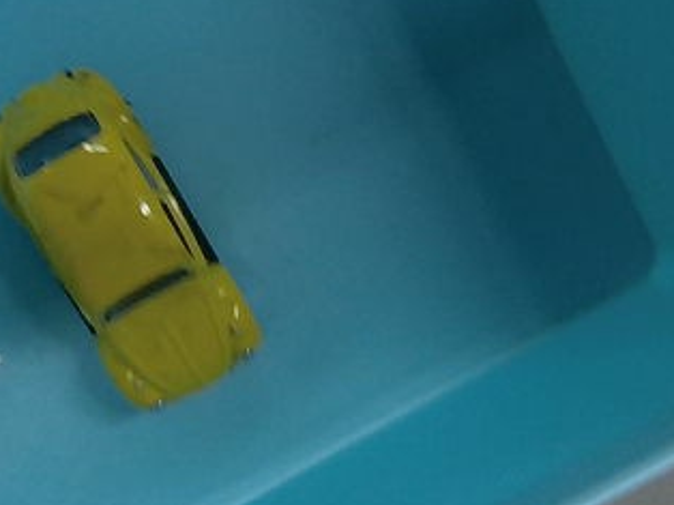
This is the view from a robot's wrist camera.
Need to know how long the toy car is before moving on. In cm, please.

10.1

Do you know how wide the toy car is, in cm?

4.3

How far is the toy car from where the picture was taken, in cm?

27.6

